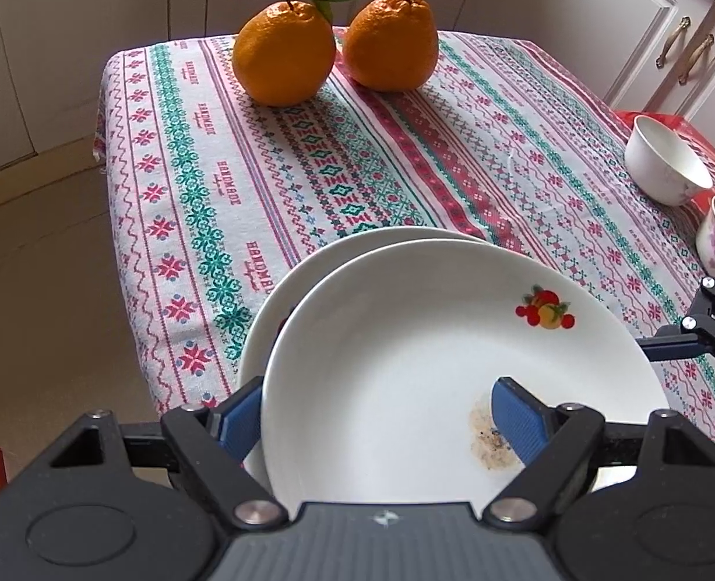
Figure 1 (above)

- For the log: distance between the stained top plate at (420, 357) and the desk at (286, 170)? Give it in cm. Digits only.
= 16.8
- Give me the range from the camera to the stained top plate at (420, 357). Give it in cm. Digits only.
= 17.0
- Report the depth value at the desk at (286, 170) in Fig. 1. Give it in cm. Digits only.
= 27.9
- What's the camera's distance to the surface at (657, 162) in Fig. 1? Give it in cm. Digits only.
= 33.5
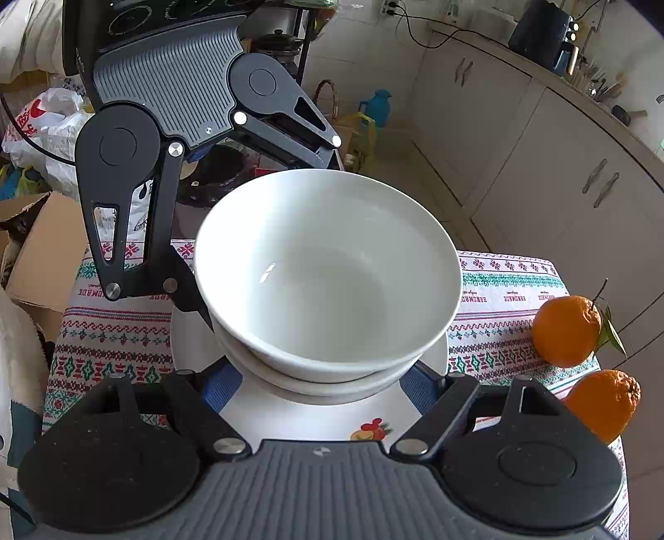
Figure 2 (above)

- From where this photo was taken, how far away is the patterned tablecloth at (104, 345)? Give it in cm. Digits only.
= 19.3
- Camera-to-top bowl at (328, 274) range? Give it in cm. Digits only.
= 15.7
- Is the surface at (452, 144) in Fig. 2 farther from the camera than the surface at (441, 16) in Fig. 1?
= yes
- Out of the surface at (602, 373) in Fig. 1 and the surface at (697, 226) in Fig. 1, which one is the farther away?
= surface at (697, 226) in Fig. 1
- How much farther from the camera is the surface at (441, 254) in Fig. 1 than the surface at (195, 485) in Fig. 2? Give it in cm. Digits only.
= 13.0
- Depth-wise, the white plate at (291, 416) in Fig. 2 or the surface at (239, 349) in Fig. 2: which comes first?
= surface at (239, 349) in Fig. 2
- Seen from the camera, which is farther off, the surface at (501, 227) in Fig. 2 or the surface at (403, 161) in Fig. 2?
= surface at (403, 161) in Fig. 2
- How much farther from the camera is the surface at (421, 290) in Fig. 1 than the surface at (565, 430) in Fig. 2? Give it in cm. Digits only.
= 12.5
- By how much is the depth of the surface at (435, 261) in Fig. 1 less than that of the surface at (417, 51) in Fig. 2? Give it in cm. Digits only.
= 110.2
